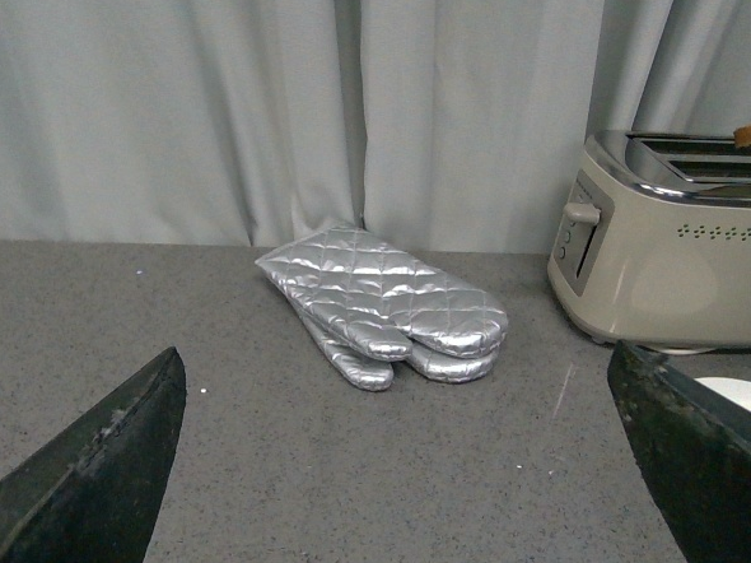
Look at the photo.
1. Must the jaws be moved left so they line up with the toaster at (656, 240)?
no
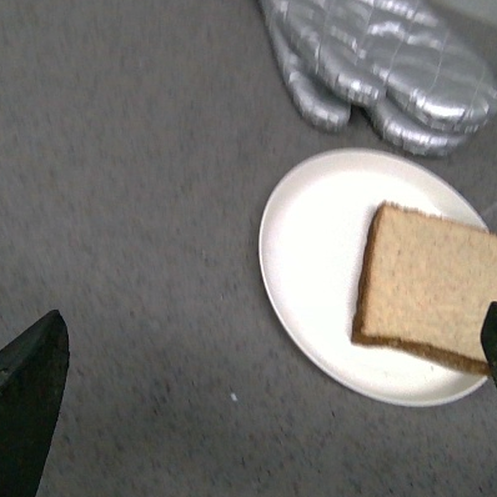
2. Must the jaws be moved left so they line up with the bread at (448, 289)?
no
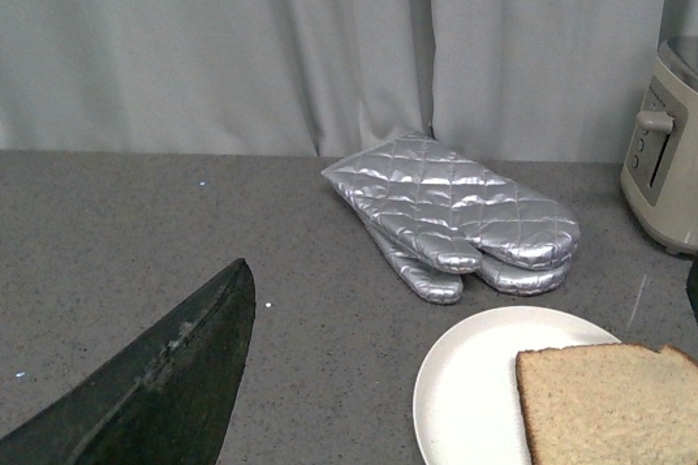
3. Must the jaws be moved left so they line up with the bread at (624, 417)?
no
